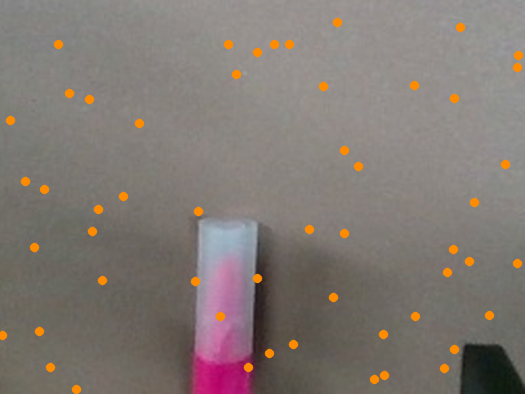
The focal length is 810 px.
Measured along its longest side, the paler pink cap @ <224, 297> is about 4 cm.
